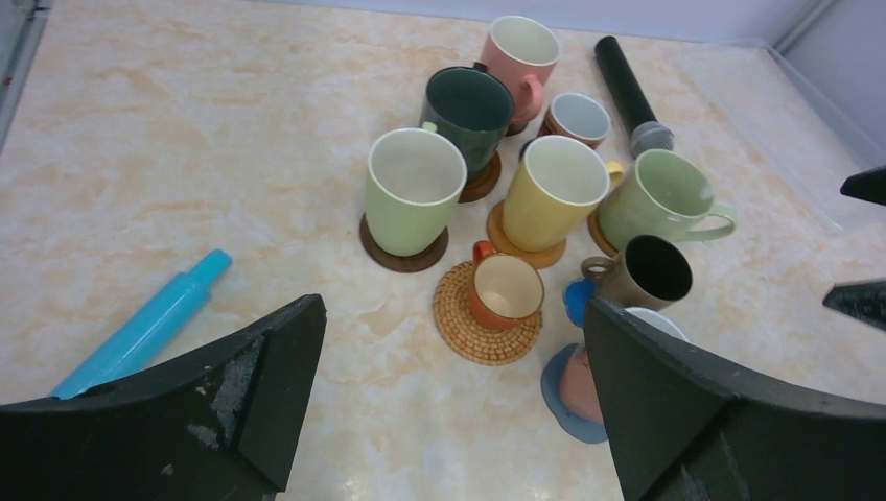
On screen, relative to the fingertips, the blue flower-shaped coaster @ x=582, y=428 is lower.
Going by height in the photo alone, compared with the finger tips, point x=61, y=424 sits lower.
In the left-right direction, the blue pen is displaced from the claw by 0.232m to the left.
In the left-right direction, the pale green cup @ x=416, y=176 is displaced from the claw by 0.032m to the left.
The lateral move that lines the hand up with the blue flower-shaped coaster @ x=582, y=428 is 0.117m to the right.
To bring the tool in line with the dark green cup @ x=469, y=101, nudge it right.
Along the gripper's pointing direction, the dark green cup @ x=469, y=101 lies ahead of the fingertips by 0.349m.
